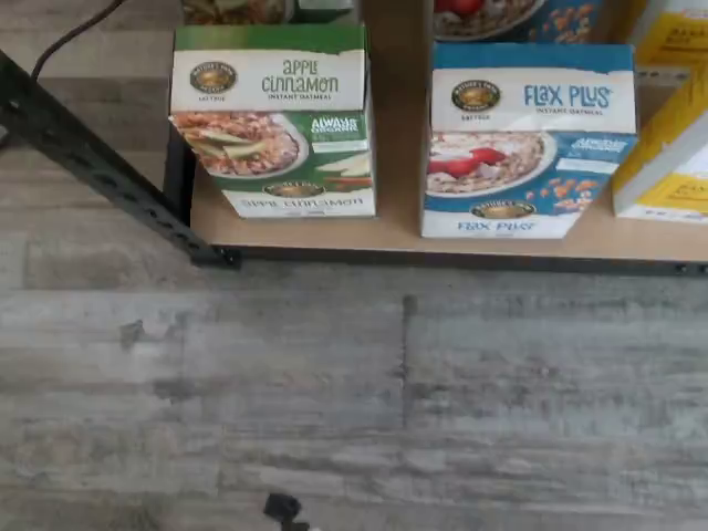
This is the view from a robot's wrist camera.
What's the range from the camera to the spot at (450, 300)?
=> I'd estimate 26.3 inches.
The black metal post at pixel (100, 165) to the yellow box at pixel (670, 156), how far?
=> Looks like 15.1 inches.
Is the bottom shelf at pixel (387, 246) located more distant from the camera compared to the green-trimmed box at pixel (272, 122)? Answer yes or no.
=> Yes.
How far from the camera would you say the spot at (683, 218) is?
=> The camera is 22.7 inches from the spot at (683, 218).
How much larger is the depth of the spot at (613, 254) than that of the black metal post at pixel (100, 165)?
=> Roughly 7.2 inches farther from the camera.
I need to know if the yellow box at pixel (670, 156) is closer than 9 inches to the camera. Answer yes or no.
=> No.
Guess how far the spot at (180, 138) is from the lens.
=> Maybe 22.9 inches.
